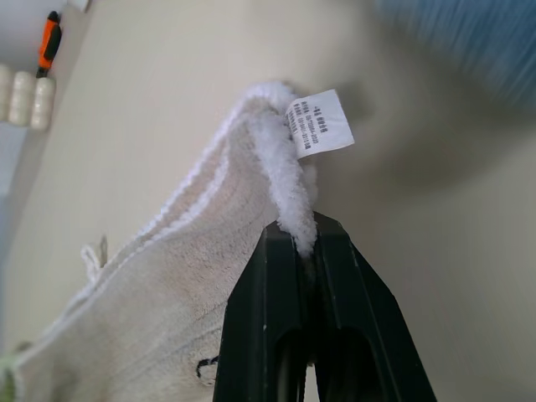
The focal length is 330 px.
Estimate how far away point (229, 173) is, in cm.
12.4
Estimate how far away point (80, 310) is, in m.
0.225
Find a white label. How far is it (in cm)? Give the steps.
Pixel: (320, 123)
Edges: (291, 131), (345, 116)
Span in the image = sqrt((345 - 291)^2 + (131 - 116)^2) = 56 px
True span: about 1.6 cm
Distance = focal length * true span / span in the image = 330 * 1.6 / 56 = 9.4 cm
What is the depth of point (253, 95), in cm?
13.6
